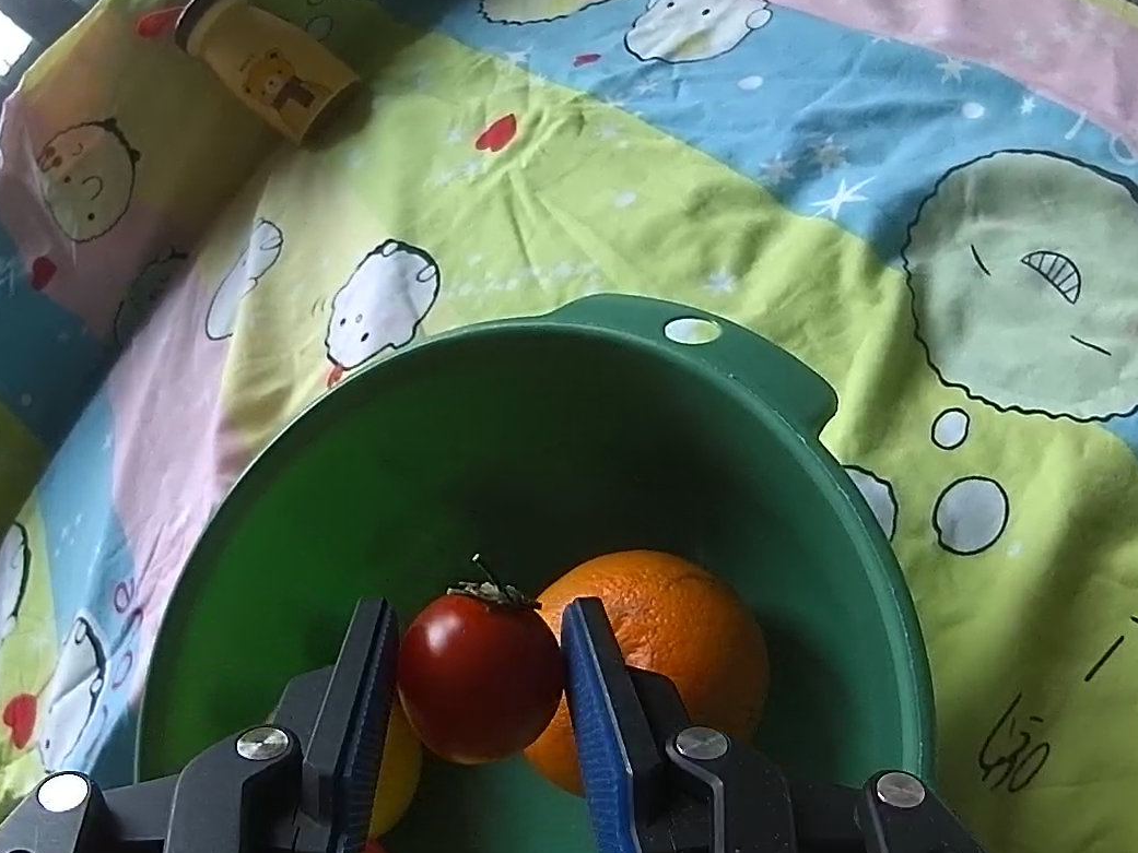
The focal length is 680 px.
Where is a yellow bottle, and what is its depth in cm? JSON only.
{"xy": [278, 68], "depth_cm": 39.1}
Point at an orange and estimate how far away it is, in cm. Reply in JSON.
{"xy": [679, 620], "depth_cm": 13.8}
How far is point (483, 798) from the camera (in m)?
0.187
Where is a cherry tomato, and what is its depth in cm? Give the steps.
Location: (479, 660)
Edge pixels: (405, 710), (554, 636)
Size in the image = √((554 − 405)² + (710 − 636)²) = 166 px
True size ≈ 3.0 cm
Depth = focal length × true size ÷ size in the image = 680 × 3.0 ÷ 166 = 12.3 cm
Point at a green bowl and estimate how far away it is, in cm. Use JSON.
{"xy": [576, 433], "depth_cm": 18.3}
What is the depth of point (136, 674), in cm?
28.0
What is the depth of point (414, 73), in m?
0.406
